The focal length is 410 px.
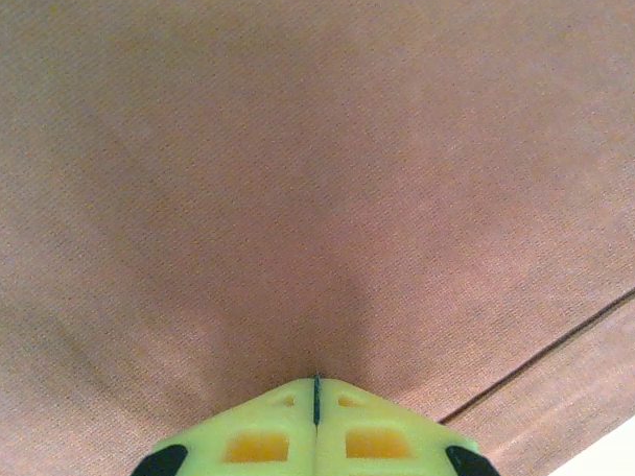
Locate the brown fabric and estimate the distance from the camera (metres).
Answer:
(295, 179), 0.083 metres

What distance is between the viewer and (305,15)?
0.08 m

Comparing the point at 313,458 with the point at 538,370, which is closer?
the point at 313,458

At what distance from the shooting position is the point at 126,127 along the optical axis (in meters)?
0.08

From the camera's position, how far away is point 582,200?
9.3 centimetres

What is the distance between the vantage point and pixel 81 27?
0.237 feet

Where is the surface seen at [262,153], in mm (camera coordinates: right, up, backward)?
(-11, 17, -81)

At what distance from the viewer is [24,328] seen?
0.08 m

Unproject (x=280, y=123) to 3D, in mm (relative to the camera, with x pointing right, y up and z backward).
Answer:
(-7, 22, -81)

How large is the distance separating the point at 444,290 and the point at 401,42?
0.05 metres

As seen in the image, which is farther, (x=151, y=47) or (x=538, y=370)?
(x=538, y=370)

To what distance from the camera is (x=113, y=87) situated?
0.246 feet

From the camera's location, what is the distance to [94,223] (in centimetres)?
8.0

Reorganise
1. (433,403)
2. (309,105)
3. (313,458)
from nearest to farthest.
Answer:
(313,458)
(309,105)
(433,403)

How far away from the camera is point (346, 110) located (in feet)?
0.27

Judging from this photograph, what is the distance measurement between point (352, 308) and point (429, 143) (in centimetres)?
3.9

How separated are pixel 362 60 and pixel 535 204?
5.0 centimetres
